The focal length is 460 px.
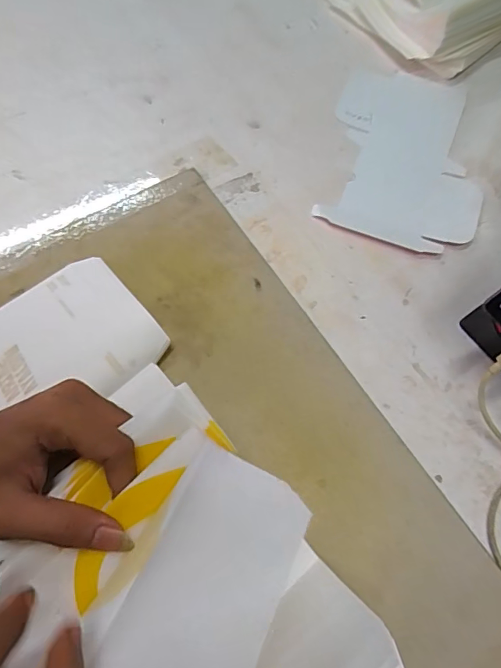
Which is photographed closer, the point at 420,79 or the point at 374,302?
the point at 374,302

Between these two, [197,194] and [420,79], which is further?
[420,79]

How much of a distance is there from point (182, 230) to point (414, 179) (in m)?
0.214

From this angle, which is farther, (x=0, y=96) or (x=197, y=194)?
(x=0, y=96)

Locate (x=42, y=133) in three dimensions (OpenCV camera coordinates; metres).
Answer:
(-0.198, -0.191, 0.441)

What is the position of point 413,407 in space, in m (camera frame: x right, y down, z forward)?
(0.120, 0.054, 0.340)

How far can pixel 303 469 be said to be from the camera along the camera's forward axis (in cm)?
32.0

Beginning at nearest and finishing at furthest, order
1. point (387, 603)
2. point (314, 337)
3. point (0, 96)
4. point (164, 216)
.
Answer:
point (387, 603), point (314, 337), point (164, 216), point (0, 96)

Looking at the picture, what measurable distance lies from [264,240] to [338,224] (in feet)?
0.215

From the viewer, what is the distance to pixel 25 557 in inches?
9.57

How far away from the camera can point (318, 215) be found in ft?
1.314

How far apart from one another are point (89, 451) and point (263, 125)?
34.1cm

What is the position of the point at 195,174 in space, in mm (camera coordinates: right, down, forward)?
(-50, -145, 420)

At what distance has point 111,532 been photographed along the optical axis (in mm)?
235

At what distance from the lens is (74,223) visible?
0.405 metres

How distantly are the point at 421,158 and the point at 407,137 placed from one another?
0.085ft

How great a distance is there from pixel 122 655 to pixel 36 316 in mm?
235

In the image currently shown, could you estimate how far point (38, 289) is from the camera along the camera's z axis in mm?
360

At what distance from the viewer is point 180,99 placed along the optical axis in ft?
1.477

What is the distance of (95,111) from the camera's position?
0.450 metres

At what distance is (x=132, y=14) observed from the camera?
1.621 feet

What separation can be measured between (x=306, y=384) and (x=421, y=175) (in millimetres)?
229

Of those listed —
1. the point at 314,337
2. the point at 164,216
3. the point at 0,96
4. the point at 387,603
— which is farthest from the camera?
the point at 0,96
